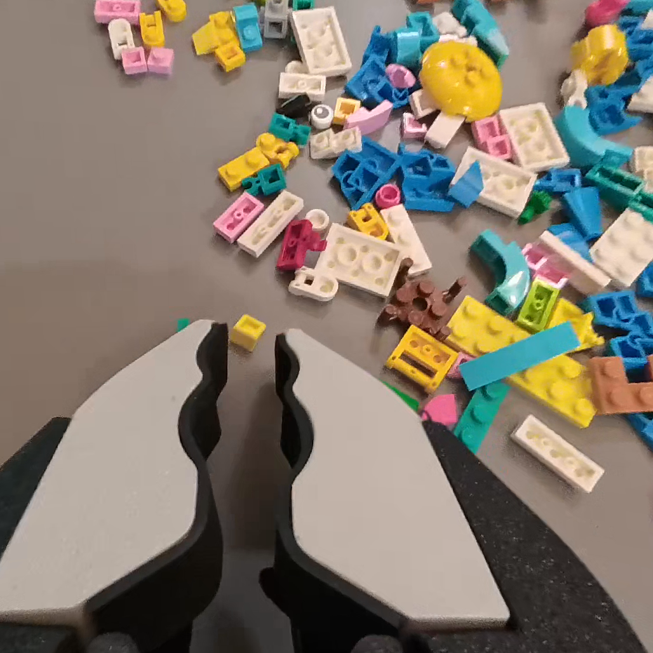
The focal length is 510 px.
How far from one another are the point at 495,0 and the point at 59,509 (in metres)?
0.232

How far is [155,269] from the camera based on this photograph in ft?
0.523

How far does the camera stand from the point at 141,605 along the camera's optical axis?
60 mm

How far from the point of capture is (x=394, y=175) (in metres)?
0.184

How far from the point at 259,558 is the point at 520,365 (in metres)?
0.091

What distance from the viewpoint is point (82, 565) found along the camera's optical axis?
0.061m

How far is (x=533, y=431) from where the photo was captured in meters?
0.154

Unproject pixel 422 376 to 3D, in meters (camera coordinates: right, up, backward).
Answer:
(0.026, -0.016, -0.154)

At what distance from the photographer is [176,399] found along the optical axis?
9.4cm

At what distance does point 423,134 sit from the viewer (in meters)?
0.189

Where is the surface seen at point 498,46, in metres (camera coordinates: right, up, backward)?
(0.057, 0.096, -0.200)

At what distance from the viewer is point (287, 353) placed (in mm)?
114

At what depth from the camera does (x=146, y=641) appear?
0.208 ft

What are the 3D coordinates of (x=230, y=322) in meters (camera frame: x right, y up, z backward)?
(-0.031, 0.000, -0.157)
